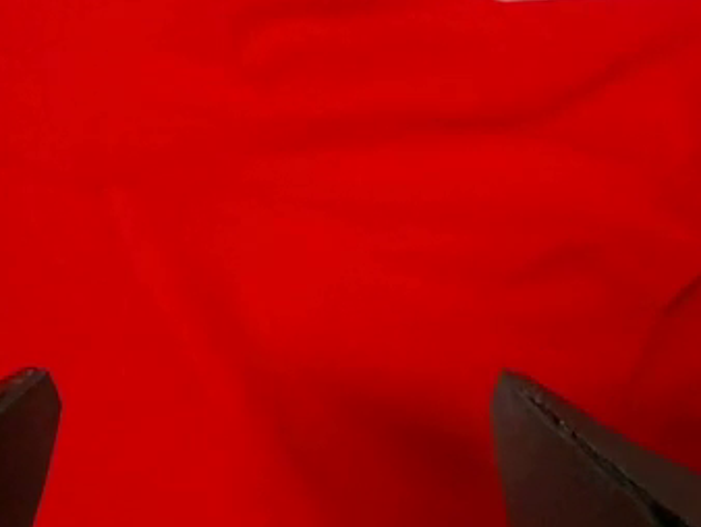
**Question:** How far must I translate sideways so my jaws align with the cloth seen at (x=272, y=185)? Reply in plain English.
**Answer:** 0.006 m to the left, approximately.

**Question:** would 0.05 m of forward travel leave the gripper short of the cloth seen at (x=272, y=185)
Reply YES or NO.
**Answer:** YES

